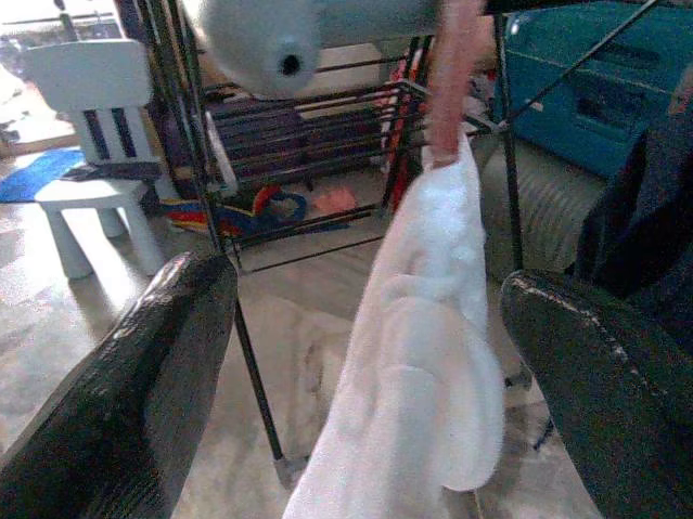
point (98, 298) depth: 1192mm.
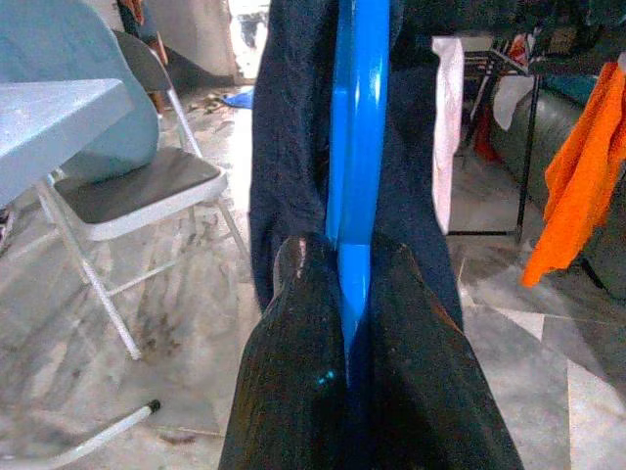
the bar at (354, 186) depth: 71mm.
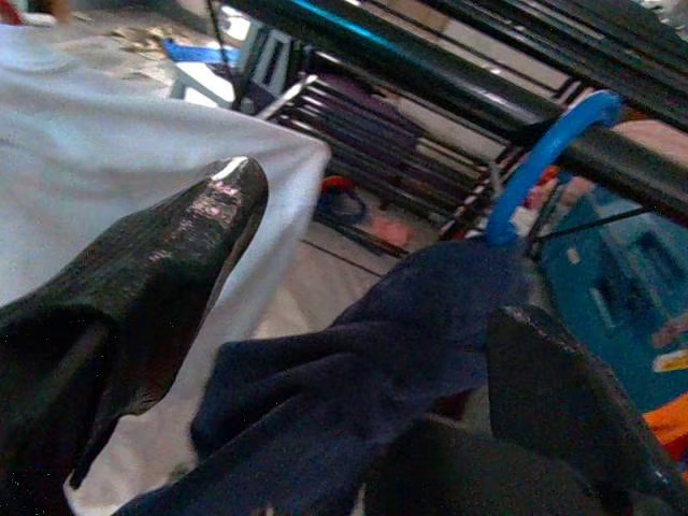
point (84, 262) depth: 61mm.
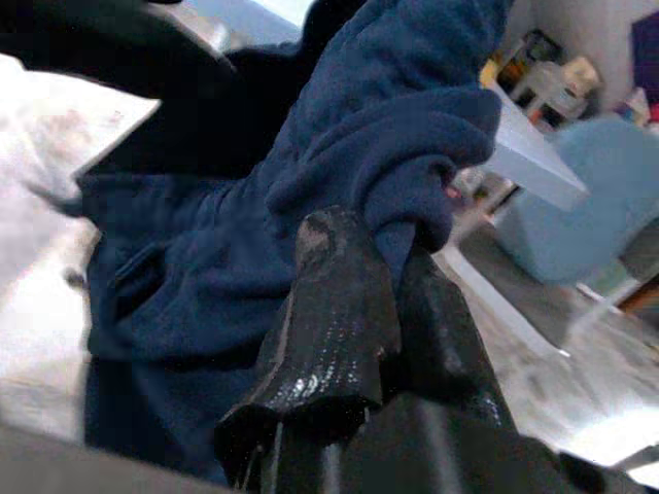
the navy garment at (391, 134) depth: 95mm.
